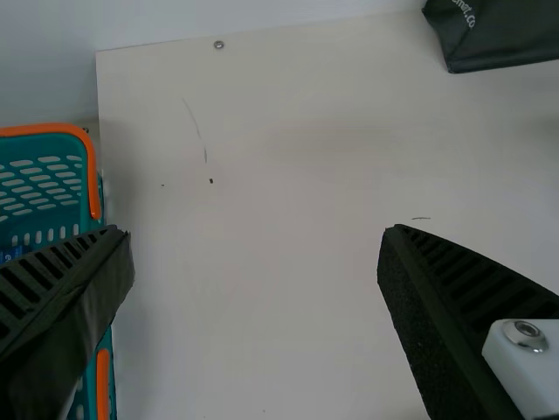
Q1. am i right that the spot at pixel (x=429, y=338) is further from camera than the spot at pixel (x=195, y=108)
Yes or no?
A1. no

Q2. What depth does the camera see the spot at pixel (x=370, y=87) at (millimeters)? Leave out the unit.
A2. 466

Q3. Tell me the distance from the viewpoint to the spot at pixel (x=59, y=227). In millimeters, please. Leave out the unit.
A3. 533

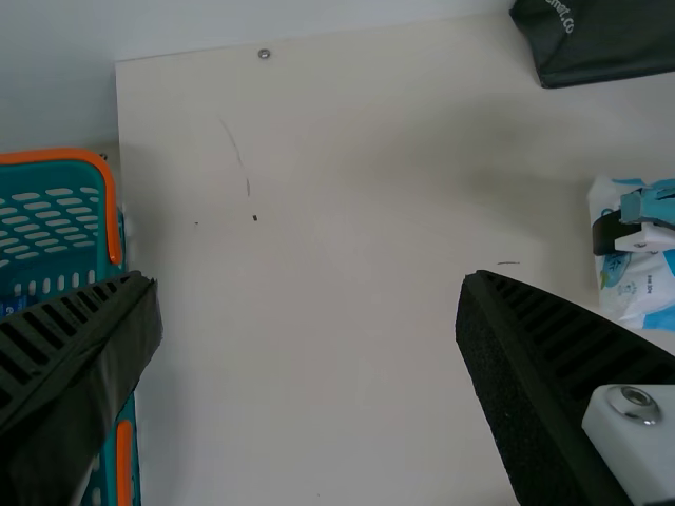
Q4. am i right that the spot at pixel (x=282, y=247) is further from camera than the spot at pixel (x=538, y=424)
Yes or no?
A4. yes

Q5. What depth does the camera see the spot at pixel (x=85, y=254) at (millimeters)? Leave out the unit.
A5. 536

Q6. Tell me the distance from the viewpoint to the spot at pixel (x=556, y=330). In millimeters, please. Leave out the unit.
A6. 88

